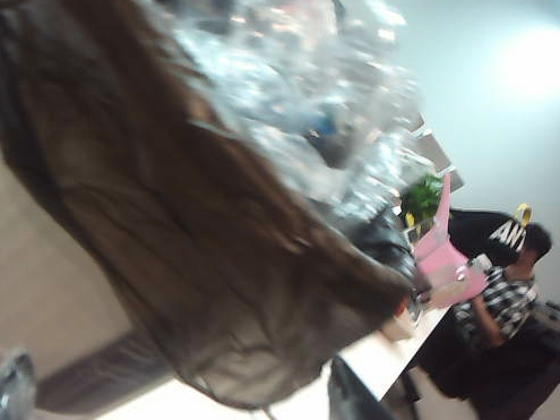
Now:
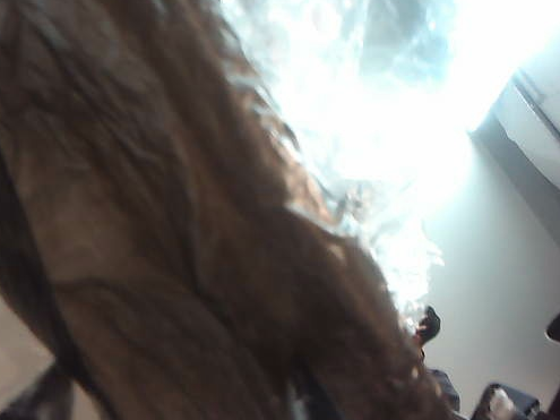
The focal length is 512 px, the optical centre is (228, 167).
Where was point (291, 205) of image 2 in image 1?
[191, 122]
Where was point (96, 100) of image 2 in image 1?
[73, 70]
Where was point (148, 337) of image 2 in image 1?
[124, 216]
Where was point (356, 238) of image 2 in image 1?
[246, 141]
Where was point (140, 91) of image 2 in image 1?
[96, 61]
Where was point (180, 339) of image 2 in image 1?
[143, 215]
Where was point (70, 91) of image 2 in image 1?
[58, 67]
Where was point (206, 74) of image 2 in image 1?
[132, 45]
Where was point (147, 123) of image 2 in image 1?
[102, 81]
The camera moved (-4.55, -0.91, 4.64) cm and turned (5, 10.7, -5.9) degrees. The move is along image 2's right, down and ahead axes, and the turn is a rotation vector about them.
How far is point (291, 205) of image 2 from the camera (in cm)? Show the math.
Same point in image 1: (191, 122)
Lens distortion: small
Without the rotation = (191, 122) rotated by (-5, -10.7, 5.9) degrees = (96, 157)
Disparity in x = 96 − 291 = -195 px
Pixels from centre = 96 − 228 = -132 px
Depth = (focal length × move right − pixels from centre × move ahead) ÷ disparity = (512 × (-4.55) − (-132) × 4.64) ÷ (-195) = (-2329.6 − (-612.48)) ÷ (-195) = -1717.12 ÷ (-195) = 8.8 cm
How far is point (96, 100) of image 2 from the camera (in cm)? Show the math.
Same point in image 1: (73, 70)
Lens distortion: small
Without the rotation = (73, 70) rotated by (-5, -10.7, 5.9) degrees = (-26, 89)
Disparity in x = -26 − 96 = -122 px
Pixels from centre = -26 − 228 = -254 px
Depth = (focal length × move right − pixels from centre × move ahead) ÷ disparity = (512 × (-4.55) − (-254) × 4.64) ÷ (-122) = (-2329.6 − (-1178.56)) ÷ (-122) = -1151.04 ÷ (-122) = 9.4 cm
